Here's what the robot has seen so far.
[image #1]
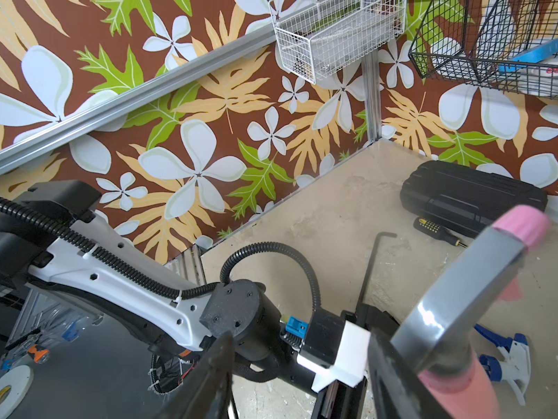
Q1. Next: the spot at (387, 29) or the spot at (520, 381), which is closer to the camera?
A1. the spot at (520, 381)

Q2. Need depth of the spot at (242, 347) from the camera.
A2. 224 mm

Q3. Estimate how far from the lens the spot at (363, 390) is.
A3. 228 mm

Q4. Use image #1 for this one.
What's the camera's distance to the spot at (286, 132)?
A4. 714 mm

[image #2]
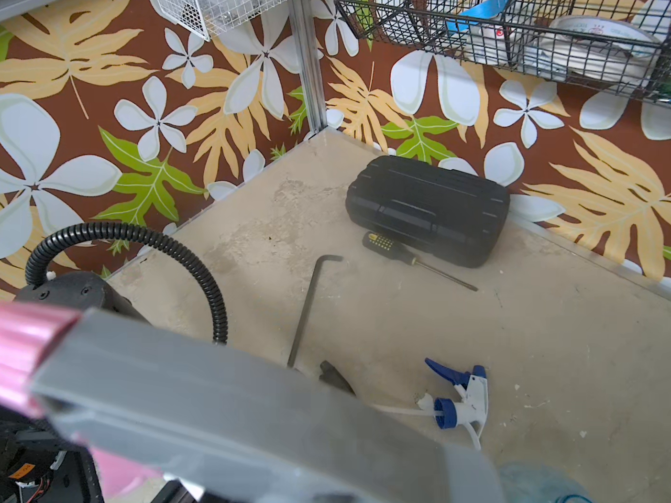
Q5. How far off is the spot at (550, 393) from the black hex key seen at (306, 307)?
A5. 335 mm

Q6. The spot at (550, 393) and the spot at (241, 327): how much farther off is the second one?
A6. 98 mm

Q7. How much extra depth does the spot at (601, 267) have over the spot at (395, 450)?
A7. 446 mm

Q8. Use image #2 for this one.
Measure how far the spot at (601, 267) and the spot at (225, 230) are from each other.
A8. 642 mm

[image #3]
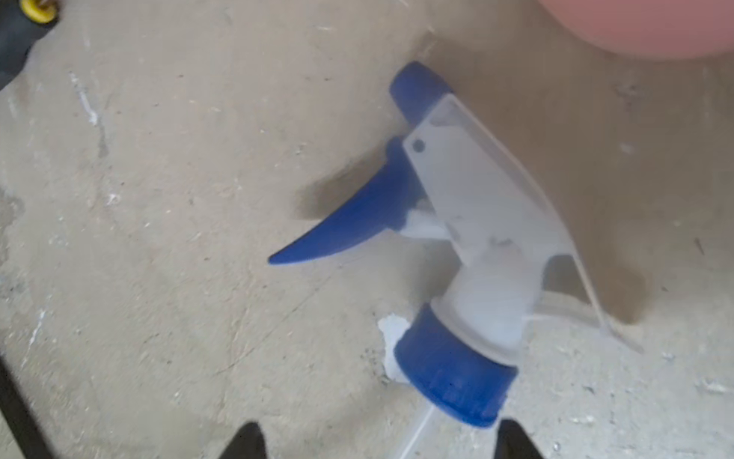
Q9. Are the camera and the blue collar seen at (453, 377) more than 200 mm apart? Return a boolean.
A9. false

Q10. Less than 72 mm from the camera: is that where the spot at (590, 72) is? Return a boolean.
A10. false

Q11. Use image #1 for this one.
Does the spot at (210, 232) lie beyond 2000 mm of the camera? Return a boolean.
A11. false

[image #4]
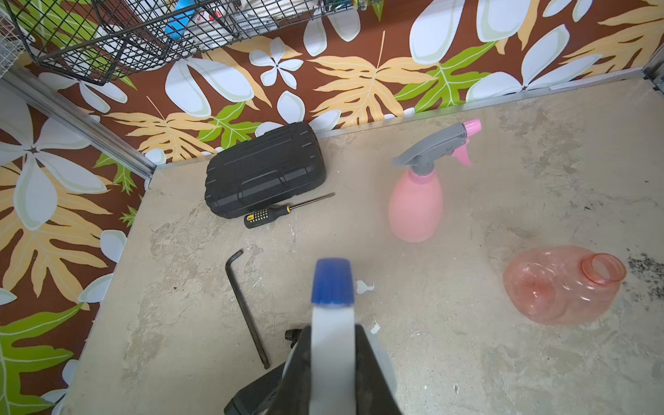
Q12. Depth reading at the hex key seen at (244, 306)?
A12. 419 mm

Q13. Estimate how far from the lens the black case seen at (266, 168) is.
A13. 457 mm

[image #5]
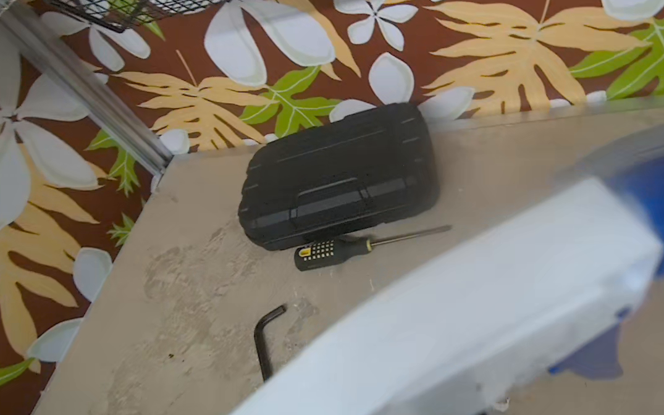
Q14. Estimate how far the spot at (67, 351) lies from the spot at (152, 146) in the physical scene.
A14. 329 mm

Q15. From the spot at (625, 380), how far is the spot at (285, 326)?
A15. 347 mm

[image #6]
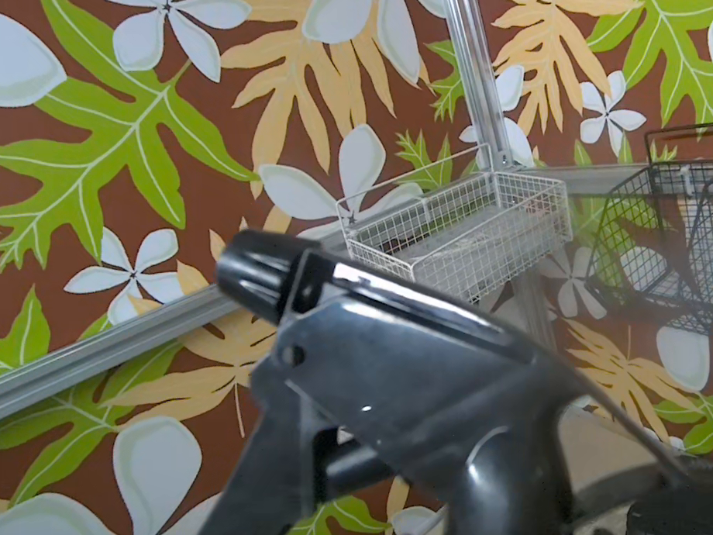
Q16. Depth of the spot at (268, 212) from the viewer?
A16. 666 mm

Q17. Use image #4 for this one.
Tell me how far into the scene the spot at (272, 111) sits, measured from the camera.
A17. 542 mm

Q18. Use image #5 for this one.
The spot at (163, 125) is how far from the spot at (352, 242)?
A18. 451 mm

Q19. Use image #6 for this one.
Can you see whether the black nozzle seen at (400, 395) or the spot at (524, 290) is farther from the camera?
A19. the spot at (524, 290)

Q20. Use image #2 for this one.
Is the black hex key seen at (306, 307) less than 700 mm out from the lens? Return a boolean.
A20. true

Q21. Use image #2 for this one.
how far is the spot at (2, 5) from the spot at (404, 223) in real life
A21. 610 mm

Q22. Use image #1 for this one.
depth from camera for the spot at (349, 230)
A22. 598 mm

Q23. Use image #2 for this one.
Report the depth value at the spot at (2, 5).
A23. 374 mm

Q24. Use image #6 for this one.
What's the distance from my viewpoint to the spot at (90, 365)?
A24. 587 mm

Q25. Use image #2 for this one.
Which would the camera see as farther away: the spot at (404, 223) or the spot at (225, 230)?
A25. the spot at (225, 230)

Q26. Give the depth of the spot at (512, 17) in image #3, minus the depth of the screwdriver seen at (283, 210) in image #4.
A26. -337 mm

